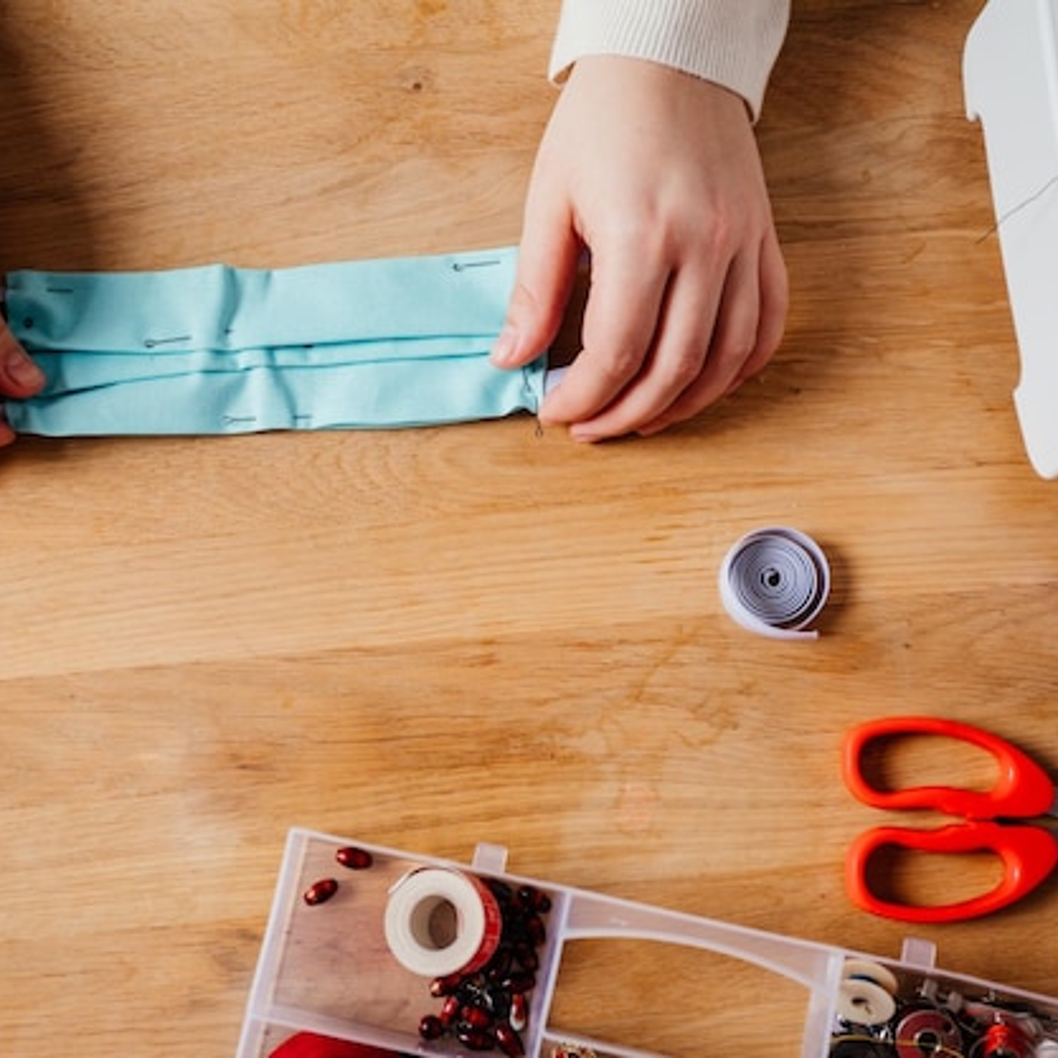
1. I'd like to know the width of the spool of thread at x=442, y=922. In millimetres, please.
40 millimetres
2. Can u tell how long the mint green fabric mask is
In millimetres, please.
189 millimetres
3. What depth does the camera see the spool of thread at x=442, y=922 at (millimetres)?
680 millimetres
